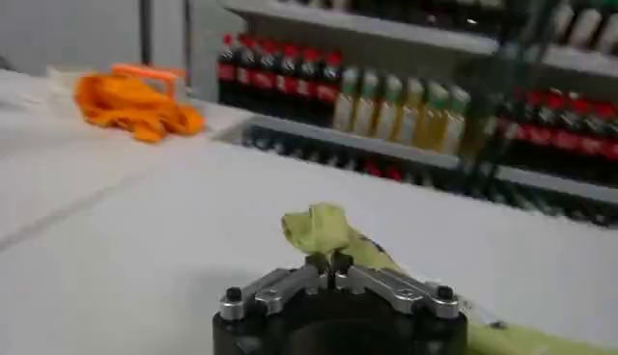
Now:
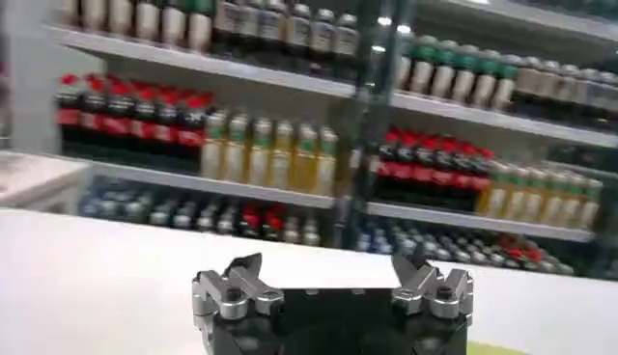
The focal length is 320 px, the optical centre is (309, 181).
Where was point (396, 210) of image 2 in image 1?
[526, 176]
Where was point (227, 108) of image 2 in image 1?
[360, 65]
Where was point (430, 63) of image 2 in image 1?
[597, 11]
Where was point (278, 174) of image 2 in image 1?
[405, 130]
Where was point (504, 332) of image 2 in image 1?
out of view
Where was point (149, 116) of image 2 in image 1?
[291, 72]
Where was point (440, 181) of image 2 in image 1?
[587, 150]
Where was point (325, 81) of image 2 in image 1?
[465, 37]
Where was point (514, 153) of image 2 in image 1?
out of view
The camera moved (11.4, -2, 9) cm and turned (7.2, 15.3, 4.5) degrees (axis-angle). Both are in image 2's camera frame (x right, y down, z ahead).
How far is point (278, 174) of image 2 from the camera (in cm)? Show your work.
Match in image 1: (405, 130)
Lens distortion: small
Corrected for the turn = (405, 130) rotated by (-7.2, -15.3, -4.5) degrees = (314, 168)
Shift in x = 314 - 278 = 36 px
Pixels from centre = 314 - 309 = 5 px
Depth = (focal length * move right - pixels from centre * move ahead) / shift = (320 * 11.4 - 5 * 9) / 36 = (3648 - 45) / 36 = 3603 / 36 = 100.1 cm
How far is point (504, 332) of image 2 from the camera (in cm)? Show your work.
Match in image 1: out of view, so can't triangulate
Estimated depth ~ 39.2 cm
